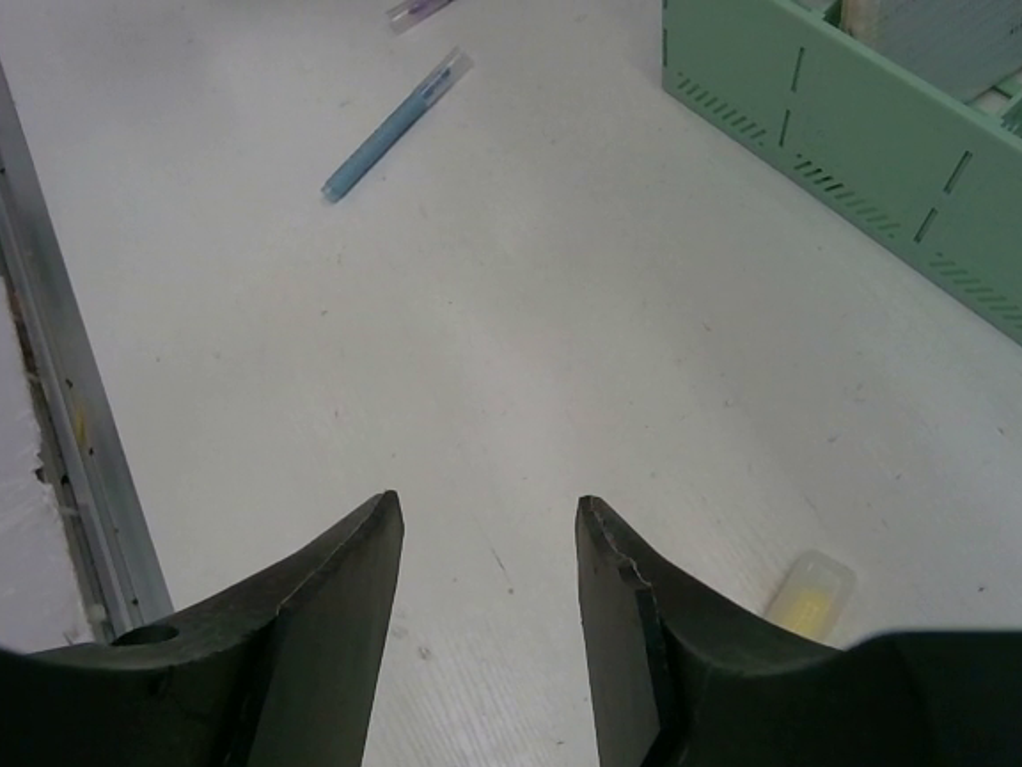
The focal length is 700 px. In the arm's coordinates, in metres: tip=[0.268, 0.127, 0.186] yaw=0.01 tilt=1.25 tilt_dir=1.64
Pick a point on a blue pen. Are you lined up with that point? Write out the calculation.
Blue pen: pixel (455, 63)
Going straight down, the gripper lands at: (569, 606)
Offset right in the image ≈ -0.061 m
Offset up in the image ≈ 0.321 m
Image right, in the arm's axes = (cos(yaw), sin(yaw)) = (cos(0.01), sin(0.01)) = (1.000, 0.010)
Image up, in the arm's axes = (-sin(yaw), cos(yaw)) = (-0.010, 1.000)
Move = offset right × image right + offset up × image up = -0.061 × (1.000, 0.010) + 0.321 × (-0.010, 1.000) = (-0.064, 0.320) m
New position = tip + move = (0.268, 0.127) + (-0.064, 0.320) = (0.204, 0.447) m
Distance to move = √((-0.064)² + 0.320²) = 0.326 m
Lined up (within 0.02 m)? 0.326 ≥ 0.02, so no
